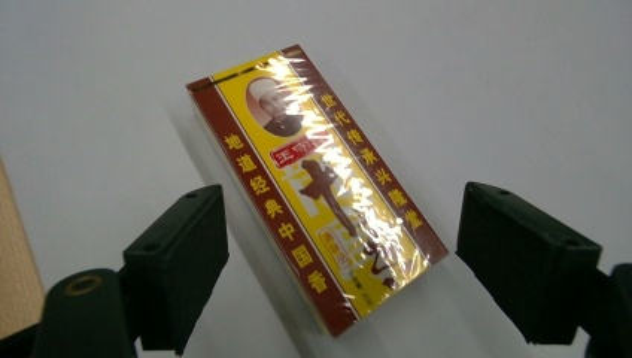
camera depth of the flat yellow-and-maroon box at pixel <318, 190>	13 cm.
point <529, 145> to point <301, 67> straight line	15 cm.
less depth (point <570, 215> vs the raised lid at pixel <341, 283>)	Can't see any raised lid.
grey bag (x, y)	Not found.
